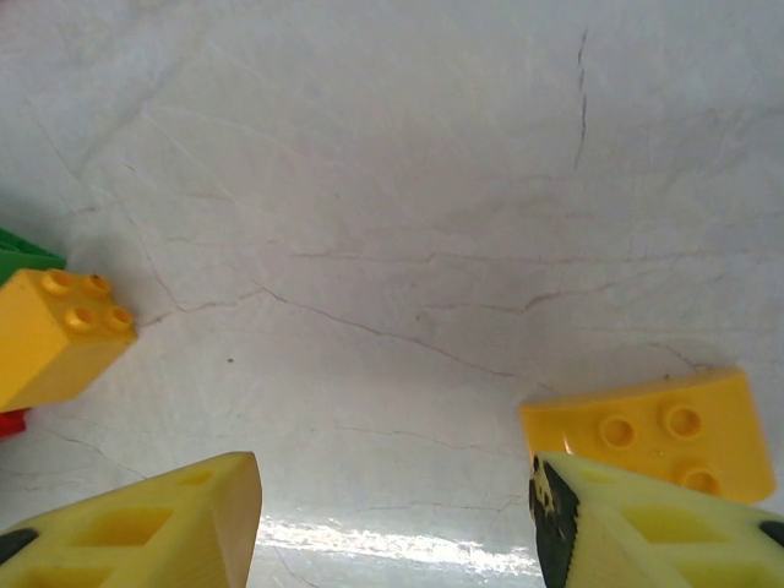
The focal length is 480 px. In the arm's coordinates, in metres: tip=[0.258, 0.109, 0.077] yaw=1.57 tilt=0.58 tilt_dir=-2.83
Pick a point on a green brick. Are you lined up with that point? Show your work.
Green brick: at (26, 257)
Going straight down, the gripper lands at: (433, 420)
Error right in the picture: about -0.145 m
Error up in the picture: about 0.058 m
Picture right, in the arm's axes = (cos(yaw), sin(yaw)) = (cos(1.57), sin(1.57)) = (0.001, 1.000)
Picture up, in the arm's axes = (-sin(yaw), cos(yaw)) = (-1.000, 0.001)
Move = error right * picture right + error up * picture up = -0.145 * (0.001, 1.000) + 0.058 * (-1.000, 0.001) = (-0.058, -0.145) m
Target = tip + move = (0.258, 0.109) + (-0.058, -0.145) = (0.200, -0.036) m
Distance to move = sqrt((-0.058)^2 + (-0.145)^2) = 0.156 m
Lined up (within 0.02 m)? 0.156 >= 0.02, so no
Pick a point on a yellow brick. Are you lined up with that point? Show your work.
Yellow brick: at (64, 325)
Going straight down, the gripper lands at: (433, 420)
Error right in the picture: about -0.117 m
Error up in the picture: about 0.033 m
Picture right, in the arm's axes = (cos(yaw), sin(yaw)) = (cos(1.57), sin(1.57)) = (0.001, 1.000)
Picture up, in the arm's axes = (-sin(yaw), cos(yaw)) = (-1.000, 0.001)
Move = error right * picture right + error up * picture up = -0.117 * (0.001, 1.000) + 0.033 * (-1.000, 0.001) = (-0.033, -0.117) m
Target = tip + move = (0.258, 0.109) + (-0.033, -0.117) = (0.225, -0.008) m
Distance to move = sqrt((-0.033)^2 + (-0.117)^2) = 0.122 m
Lined up (within 0.02 m)? 0.122 >= 0.02, so no
